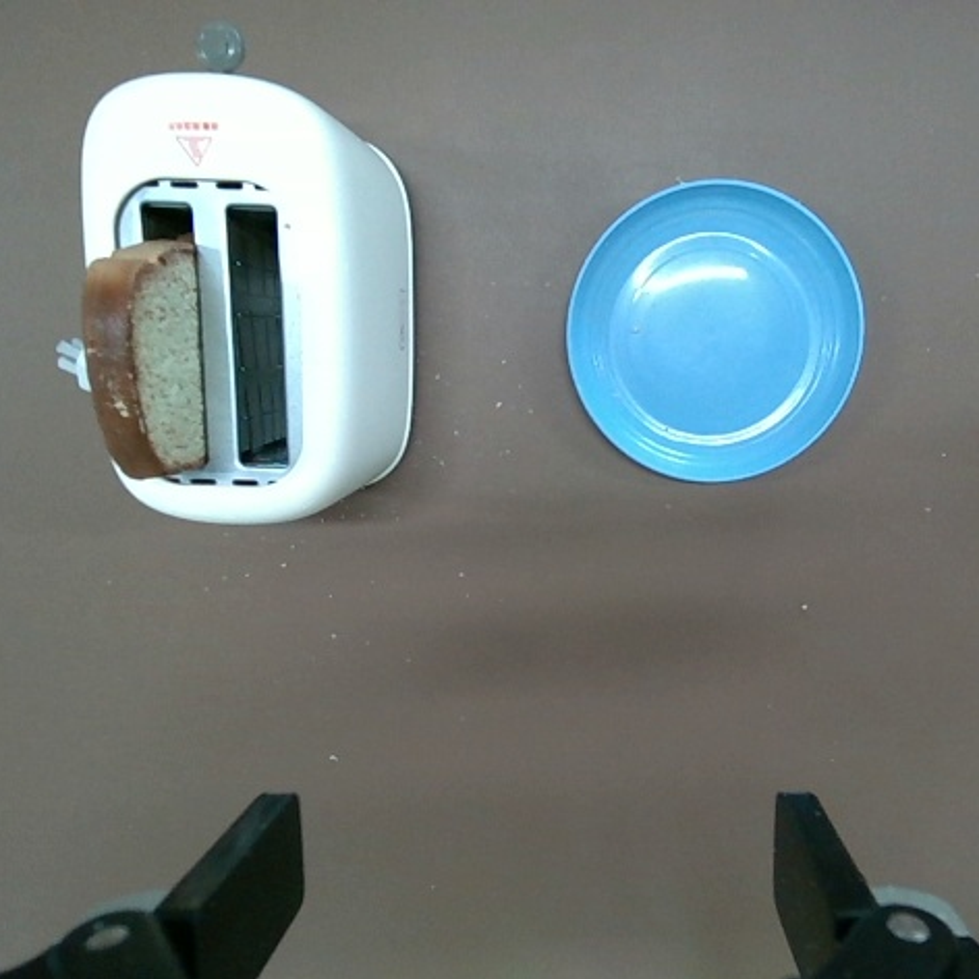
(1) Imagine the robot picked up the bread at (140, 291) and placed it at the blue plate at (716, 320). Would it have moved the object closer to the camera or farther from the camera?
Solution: Farther.
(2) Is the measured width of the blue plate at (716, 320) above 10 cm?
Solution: Yes.
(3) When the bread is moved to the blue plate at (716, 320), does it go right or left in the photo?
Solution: Right.
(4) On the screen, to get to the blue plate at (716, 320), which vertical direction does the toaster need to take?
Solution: Down.
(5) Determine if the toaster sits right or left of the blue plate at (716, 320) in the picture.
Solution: Left.
